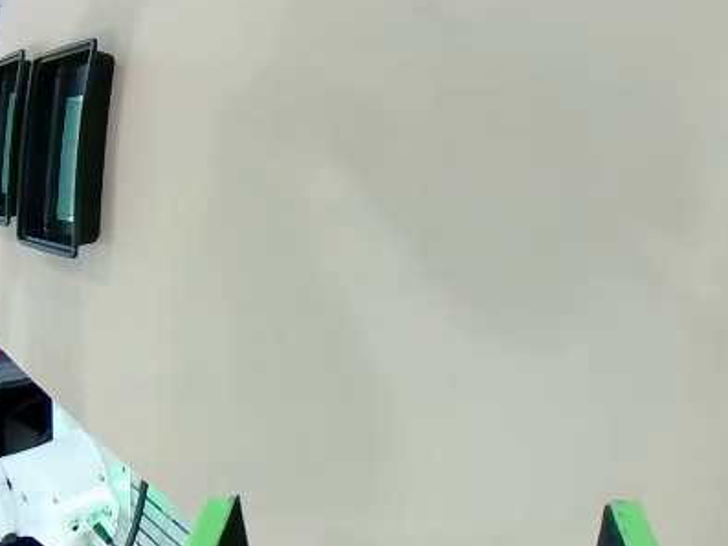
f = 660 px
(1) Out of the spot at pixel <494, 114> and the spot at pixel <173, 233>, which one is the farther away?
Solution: spot at pixel <173, 233>
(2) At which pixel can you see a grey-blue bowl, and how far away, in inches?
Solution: grey-blue bowl not found
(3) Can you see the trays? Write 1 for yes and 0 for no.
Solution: 1
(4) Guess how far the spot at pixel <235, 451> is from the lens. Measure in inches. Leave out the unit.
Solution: 17.6
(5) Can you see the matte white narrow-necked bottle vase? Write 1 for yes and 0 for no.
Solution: 0
